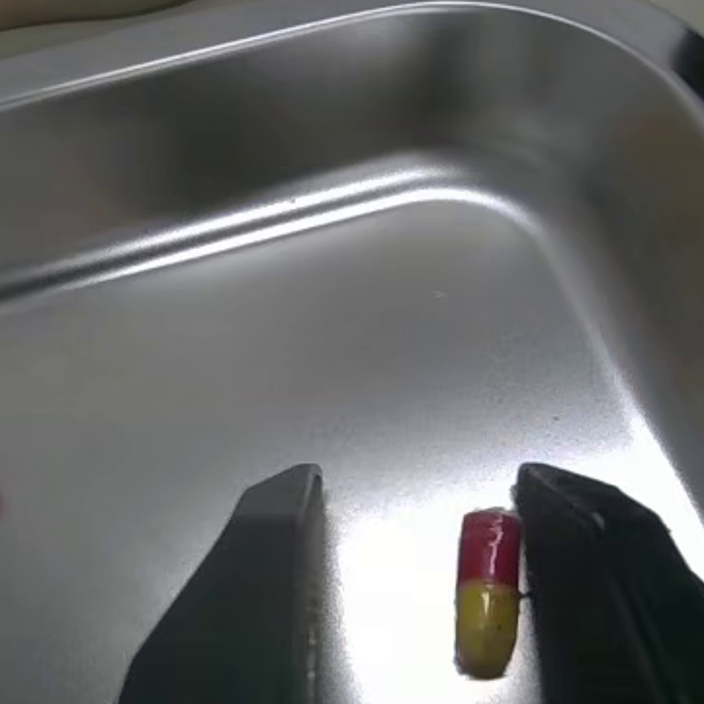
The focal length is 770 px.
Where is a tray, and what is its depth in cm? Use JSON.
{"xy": [417, 229], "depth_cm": 13.1}
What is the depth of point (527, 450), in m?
0.110
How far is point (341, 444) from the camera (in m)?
0.113
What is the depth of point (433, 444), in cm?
11.2
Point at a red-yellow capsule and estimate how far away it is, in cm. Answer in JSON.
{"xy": [485, 601], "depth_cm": 9.4}
